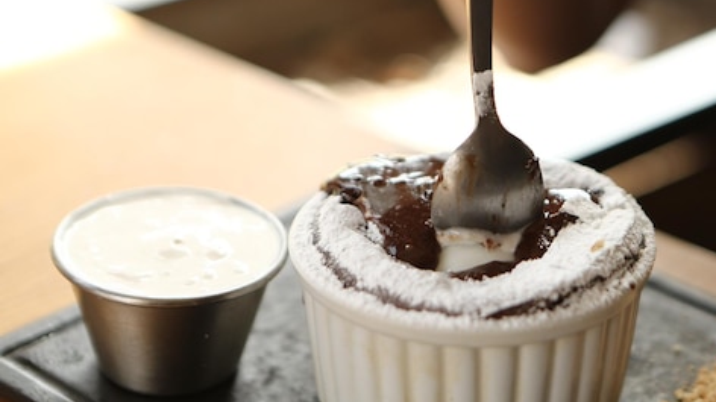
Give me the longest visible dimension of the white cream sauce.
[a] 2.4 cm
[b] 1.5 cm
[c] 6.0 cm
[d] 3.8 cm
c
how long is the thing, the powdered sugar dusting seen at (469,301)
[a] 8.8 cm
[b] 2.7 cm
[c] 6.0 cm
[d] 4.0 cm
a
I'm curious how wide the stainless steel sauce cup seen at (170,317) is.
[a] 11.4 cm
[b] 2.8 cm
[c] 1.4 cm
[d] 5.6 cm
d
